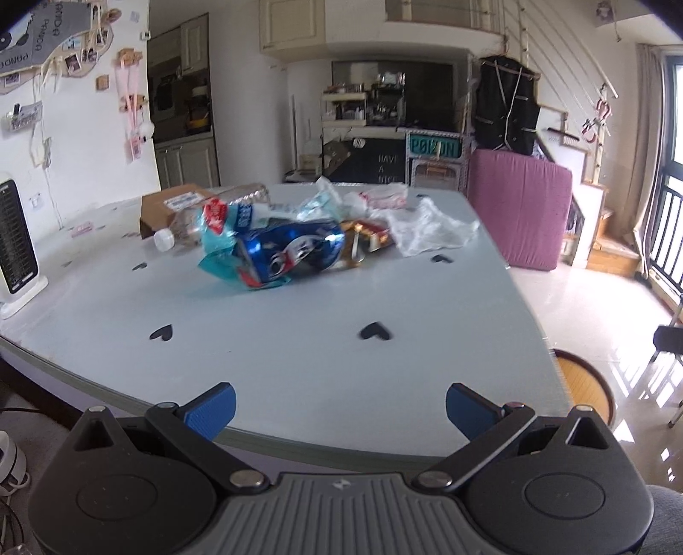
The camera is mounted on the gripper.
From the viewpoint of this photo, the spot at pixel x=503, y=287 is 0.3 m away.
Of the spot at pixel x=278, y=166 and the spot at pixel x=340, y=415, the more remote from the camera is the spot at pixel x=278, y=166.
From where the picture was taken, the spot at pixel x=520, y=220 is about 1.8 m away.
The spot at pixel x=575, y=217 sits 1.9 m from the camera.
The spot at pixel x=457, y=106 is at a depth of 1.9 m.
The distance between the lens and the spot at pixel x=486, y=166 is 1.7 m.
